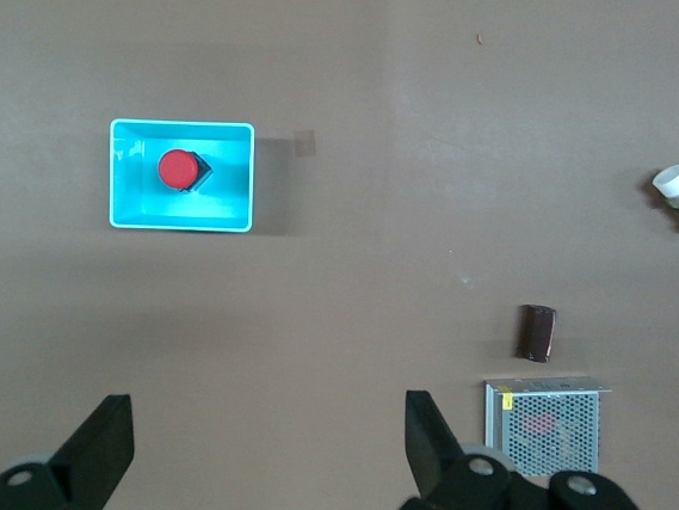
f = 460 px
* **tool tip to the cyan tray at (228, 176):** 38.9 centimetres
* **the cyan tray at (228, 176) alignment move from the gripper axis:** 7.3 centimetres to the left; 8.9 centimetres up
